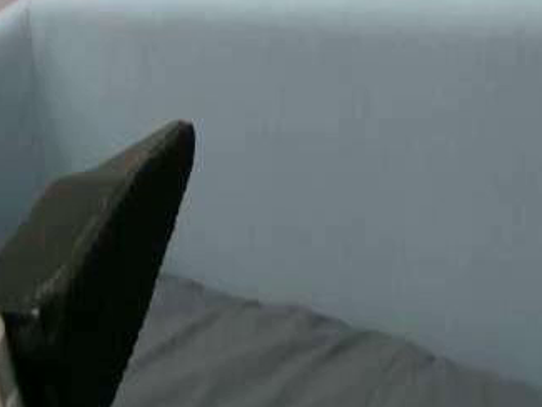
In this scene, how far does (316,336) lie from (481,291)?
0.702ft

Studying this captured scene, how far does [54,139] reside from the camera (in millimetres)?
862

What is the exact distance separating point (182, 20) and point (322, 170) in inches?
8.51

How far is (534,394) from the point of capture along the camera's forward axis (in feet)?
1.83

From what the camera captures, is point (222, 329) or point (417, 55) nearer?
point (417, 55)

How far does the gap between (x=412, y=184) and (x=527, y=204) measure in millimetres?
117

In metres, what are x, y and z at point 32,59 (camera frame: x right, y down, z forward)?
(-0.347, -0.162, 0.856)

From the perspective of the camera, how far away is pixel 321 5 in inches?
22.22

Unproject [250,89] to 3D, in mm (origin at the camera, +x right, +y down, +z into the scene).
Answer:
(-21, -98, 624)

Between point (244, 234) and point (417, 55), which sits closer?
point (417, 55)

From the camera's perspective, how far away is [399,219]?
579mm

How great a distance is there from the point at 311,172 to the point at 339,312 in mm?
147

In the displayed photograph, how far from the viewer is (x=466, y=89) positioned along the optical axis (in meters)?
0.49

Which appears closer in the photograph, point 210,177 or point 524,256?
point 524,256

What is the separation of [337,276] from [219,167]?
0.18 metres

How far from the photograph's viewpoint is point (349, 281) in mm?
652

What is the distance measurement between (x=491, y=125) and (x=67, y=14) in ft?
1.87

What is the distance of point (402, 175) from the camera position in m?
0.56

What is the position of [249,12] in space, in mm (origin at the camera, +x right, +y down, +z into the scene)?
(-23, -160, 606)

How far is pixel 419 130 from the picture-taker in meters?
0.53

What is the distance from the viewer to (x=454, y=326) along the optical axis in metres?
0.59
